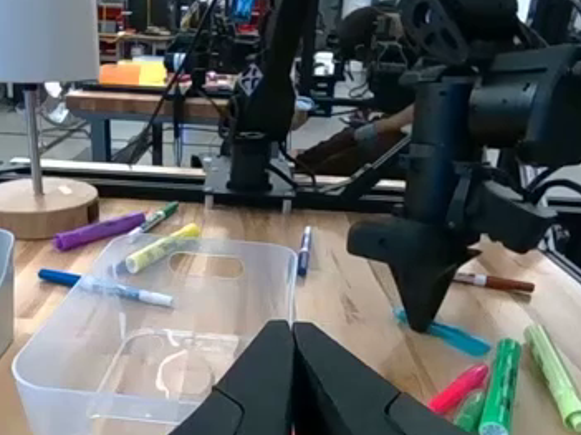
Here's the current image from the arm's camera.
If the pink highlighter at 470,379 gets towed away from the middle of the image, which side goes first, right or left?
right
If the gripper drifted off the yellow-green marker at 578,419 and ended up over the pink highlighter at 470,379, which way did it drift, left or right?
left
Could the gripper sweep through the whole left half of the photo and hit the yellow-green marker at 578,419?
no
